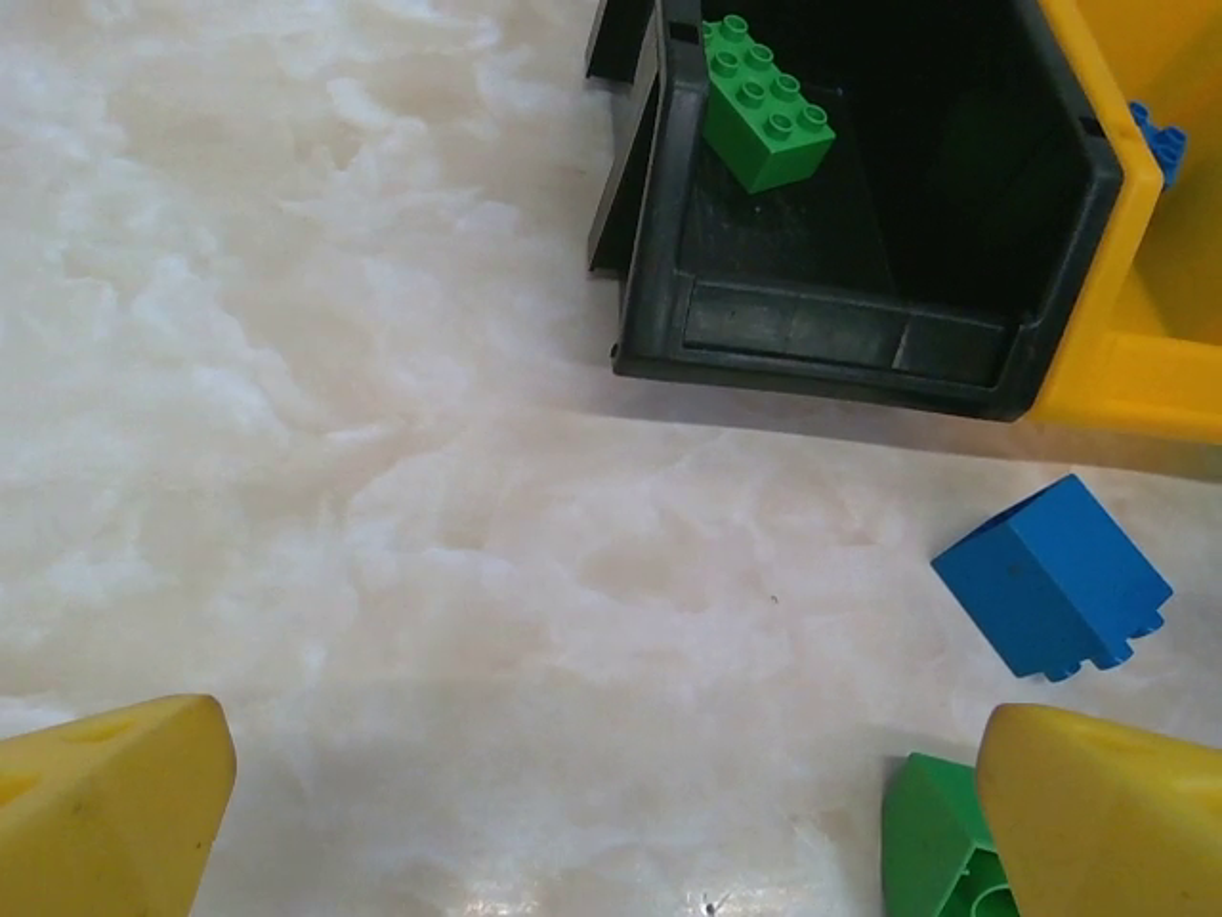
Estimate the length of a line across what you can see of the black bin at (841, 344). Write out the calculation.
Physical size ≈ 13.0 cm
Edges: (600, 210), (1110, 210)
Size in pixels = 1110 - 600 = 510 px
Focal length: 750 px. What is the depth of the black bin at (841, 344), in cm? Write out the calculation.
Distance from the camera = focal length * physical size / size in pixels = 750 * 13.0 / 510 = 19.1 cm
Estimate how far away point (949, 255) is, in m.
0.233
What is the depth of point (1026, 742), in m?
0.085
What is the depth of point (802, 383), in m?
0.195
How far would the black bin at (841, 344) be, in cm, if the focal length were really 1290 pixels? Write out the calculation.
Distance from the camera = focal length * physical size / size in pixels = 1290 * 13.0 / 510 = 32.9 cm
